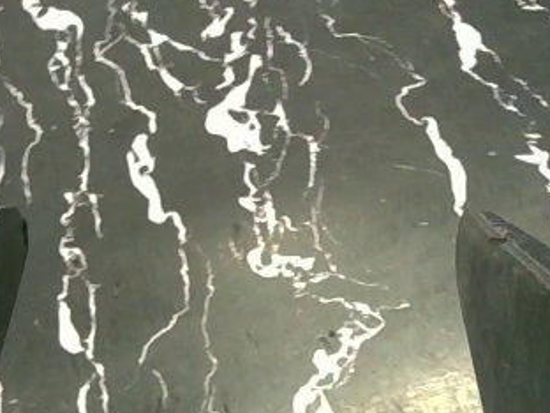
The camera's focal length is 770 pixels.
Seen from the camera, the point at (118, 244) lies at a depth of 384 mm.
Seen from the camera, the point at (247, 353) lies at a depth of 349 mm.
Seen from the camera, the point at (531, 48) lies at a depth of 370 mm.
